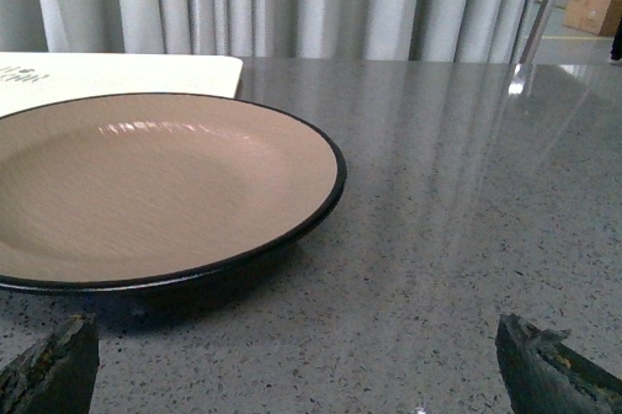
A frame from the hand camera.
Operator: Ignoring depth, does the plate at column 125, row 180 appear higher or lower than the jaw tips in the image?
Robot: higher
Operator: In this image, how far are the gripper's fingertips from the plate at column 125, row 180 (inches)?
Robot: about 8.8 inches
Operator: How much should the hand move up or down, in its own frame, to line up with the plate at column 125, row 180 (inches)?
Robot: down: 2.4 inches
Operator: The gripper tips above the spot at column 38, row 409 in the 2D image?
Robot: yes
